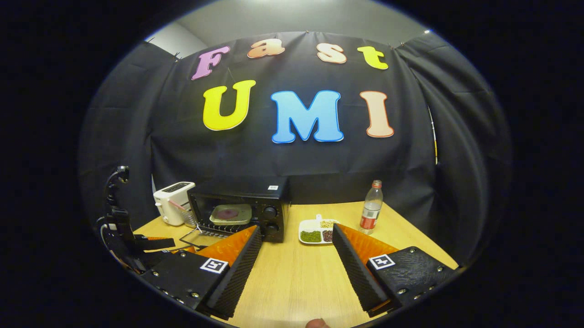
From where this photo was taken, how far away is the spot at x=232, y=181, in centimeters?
53.6 centimeters
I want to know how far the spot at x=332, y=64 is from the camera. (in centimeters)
60.0 centimeters
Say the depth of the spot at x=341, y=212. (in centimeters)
60.3 centimeters
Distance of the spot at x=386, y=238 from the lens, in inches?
14.3 inches
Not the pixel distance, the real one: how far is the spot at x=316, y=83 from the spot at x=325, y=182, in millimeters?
562 millimeters
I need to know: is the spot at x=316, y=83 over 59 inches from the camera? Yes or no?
no
